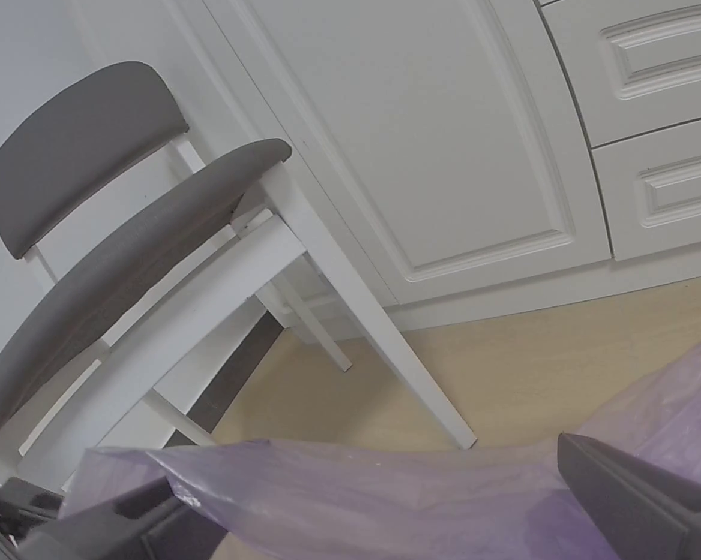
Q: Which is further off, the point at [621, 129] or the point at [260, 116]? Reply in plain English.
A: I think the point at [260, 116].
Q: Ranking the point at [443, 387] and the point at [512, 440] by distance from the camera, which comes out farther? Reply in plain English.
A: That's the point at [443, 387].
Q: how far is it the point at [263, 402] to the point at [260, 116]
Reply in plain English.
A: 68.4 cm or so.
